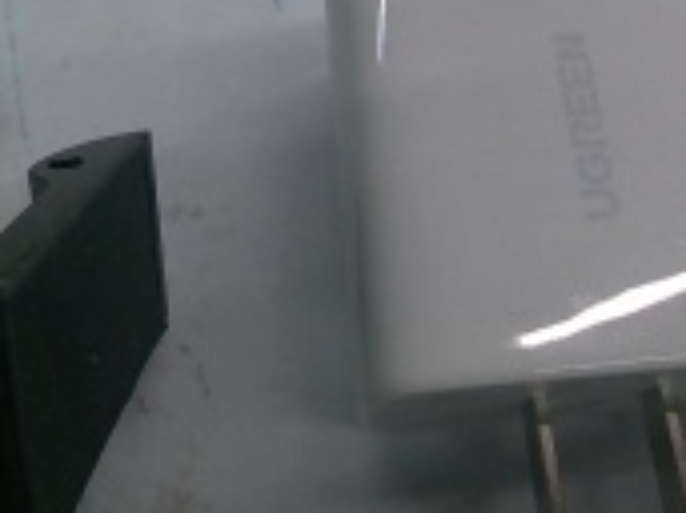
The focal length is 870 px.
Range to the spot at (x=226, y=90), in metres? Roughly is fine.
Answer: Roughly 0.12 m
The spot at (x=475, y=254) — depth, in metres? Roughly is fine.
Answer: Roughly 0.08 m
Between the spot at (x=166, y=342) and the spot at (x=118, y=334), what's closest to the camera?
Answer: The spot at (x=118, y=334)
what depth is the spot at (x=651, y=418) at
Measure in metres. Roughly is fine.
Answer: Roughly 0.09 m
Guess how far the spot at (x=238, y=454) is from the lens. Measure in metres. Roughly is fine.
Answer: Roughly 0.10 m
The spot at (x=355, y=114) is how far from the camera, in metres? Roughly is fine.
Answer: Roughly 0.09 m
